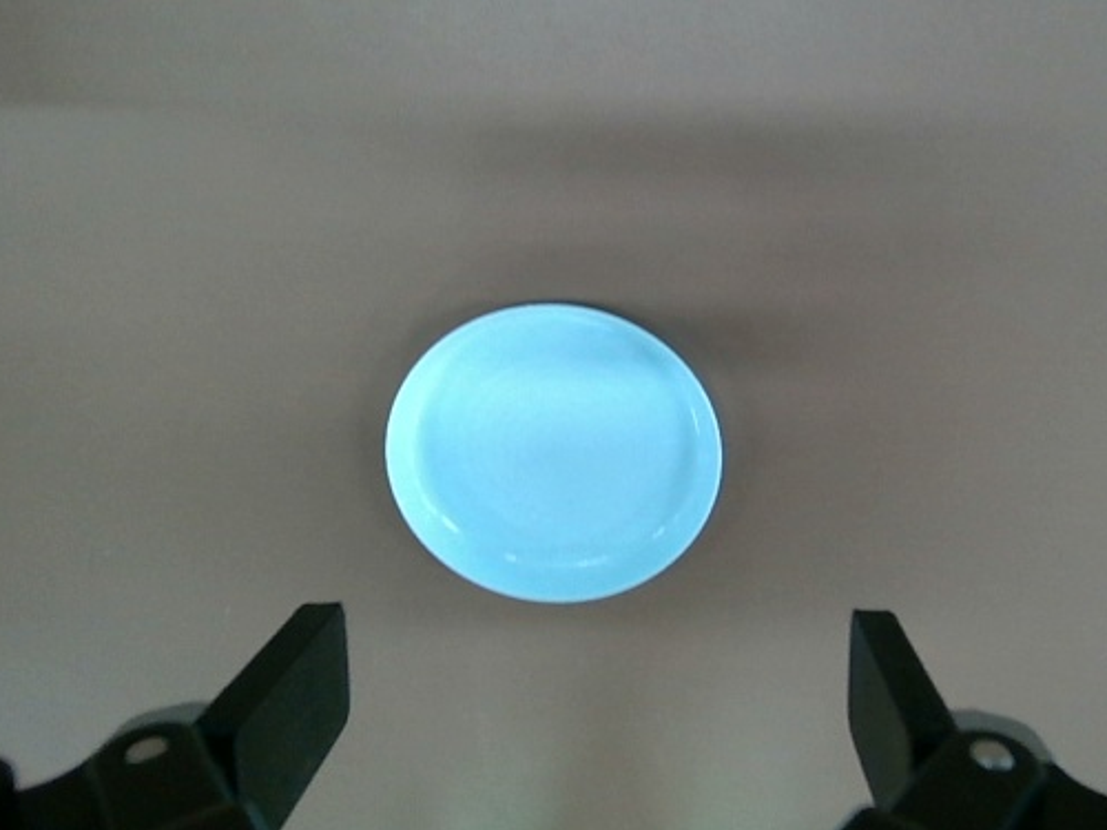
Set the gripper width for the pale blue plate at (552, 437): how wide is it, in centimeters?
That'd be about 18.6 centimeters.
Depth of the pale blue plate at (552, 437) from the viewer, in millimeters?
Approximately 487 millimeters.
